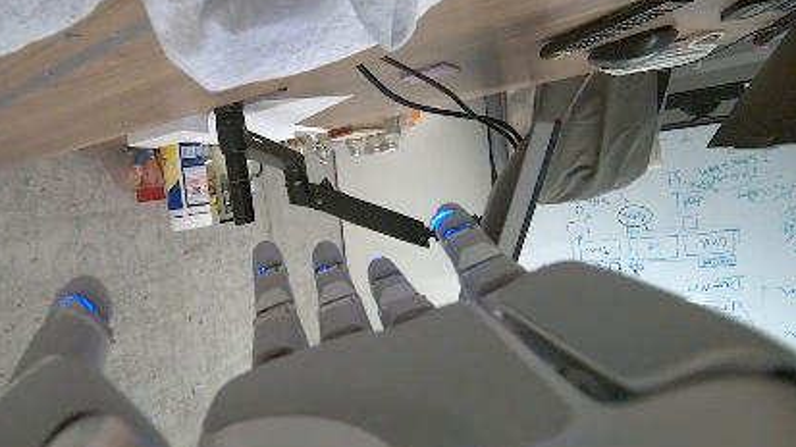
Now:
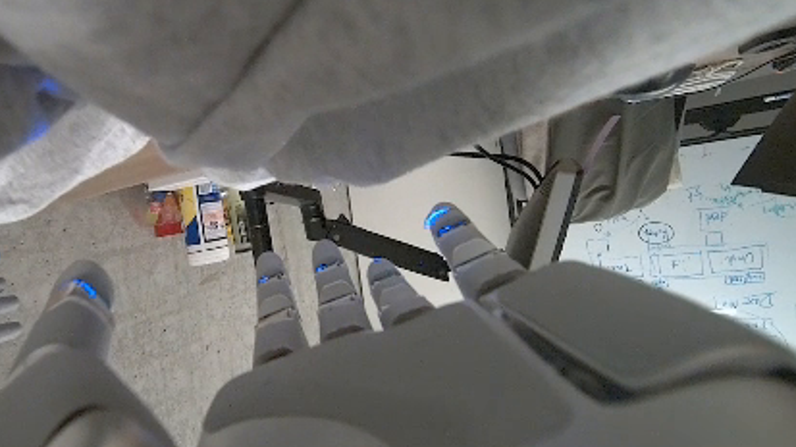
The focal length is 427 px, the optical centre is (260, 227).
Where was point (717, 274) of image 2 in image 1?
[692, 257]
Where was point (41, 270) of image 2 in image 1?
[18, 228]
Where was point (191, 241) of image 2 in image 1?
[174, 207]
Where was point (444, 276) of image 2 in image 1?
[424, 242]
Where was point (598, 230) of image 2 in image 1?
[579, 212]
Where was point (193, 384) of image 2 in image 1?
[175, 353]
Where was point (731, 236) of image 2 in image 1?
[706, 220]
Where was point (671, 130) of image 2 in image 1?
[653, 108]
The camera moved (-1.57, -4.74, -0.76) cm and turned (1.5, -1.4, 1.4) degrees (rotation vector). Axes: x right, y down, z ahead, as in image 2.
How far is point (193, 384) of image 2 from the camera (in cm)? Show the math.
Same point in image 1: (175, 353)
Lens distortion: small, but non-square pixels can throw off triangulation
Depth ~ 127.7 cm
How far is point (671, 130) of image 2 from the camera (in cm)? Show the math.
Same point in image 1: (653, 108)
Lens distortion: small, but non-square pixels can throw off triangulation
Depth ~ 111.8 cm
